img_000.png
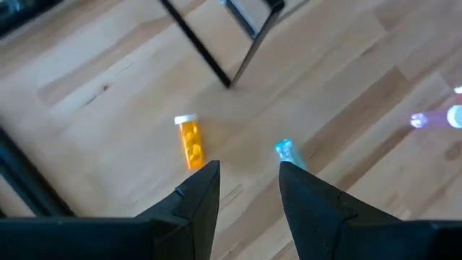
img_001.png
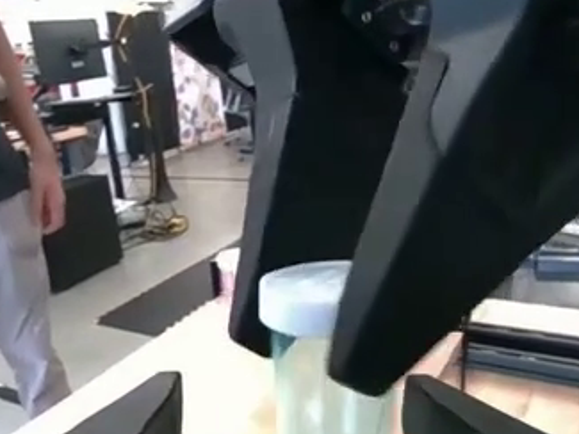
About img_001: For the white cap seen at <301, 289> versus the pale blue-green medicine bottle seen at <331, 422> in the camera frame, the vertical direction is up.
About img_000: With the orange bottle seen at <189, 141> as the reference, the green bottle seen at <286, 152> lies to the right in the picture.
